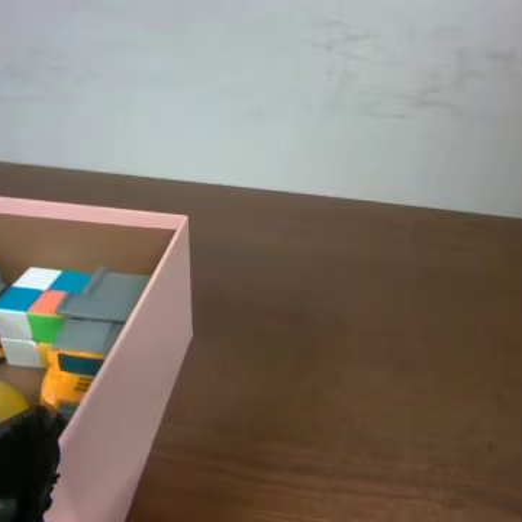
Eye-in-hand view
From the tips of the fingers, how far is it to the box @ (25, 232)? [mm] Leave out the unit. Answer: 303
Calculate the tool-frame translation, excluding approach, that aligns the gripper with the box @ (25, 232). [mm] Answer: left by 184, down by 49
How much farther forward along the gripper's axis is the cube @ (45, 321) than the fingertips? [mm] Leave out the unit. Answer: 186
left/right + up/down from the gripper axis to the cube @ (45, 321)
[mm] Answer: left by 155, down by 91
